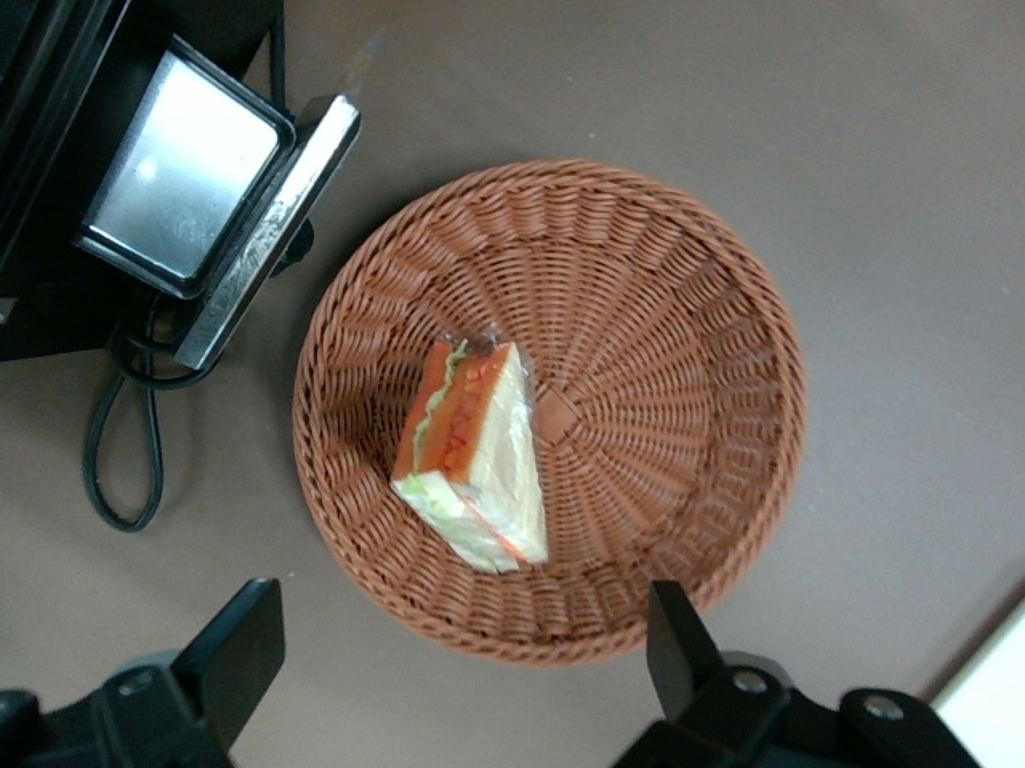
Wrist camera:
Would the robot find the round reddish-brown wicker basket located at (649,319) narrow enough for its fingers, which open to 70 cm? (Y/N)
Y.
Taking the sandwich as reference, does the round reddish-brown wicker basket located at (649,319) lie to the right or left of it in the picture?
Right.
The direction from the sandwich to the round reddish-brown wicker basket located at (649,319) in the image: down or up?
Up.
